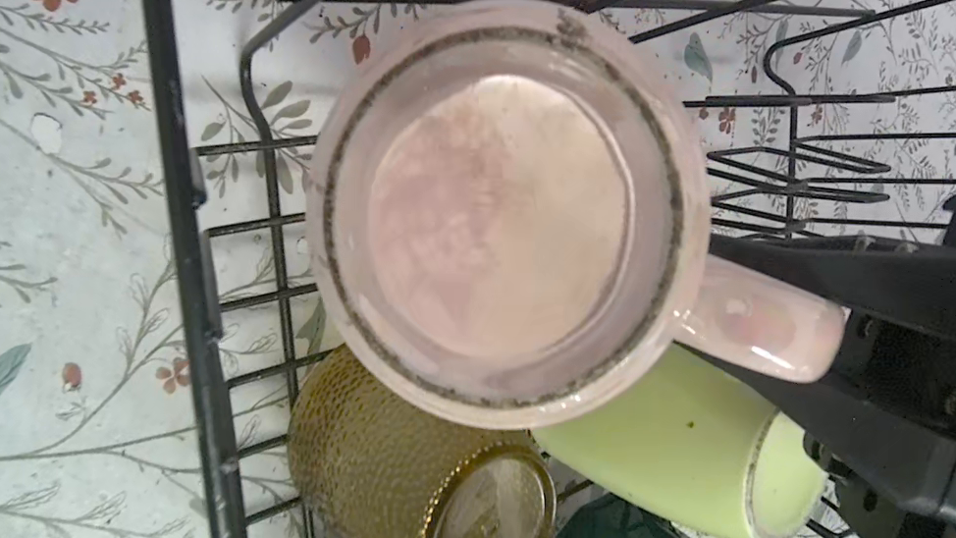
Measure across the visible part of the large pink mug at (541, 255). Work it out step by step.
Actual size ~ 7.8 cm
Edges: (381, 379), (695, 137)
Size in the image = sqrt((695 - 381)**2 + (379 - 137)**2) = 396 px
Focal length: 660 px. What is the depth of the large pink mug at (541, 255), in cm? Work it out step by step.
Depth = focal length * actual size / size in the image = 660 * 7.8 / 396 = 13.0 cm
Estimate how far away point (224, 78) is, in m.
0.236
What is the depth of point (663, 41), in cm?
36.4
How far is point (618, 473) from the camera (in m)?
0.261
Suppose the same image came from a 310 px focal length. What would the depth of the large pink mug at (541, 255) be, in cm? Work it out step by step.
Depth = focal length * actual size / size in the image = 310 * 7.8 / 396 = 6.1 cm
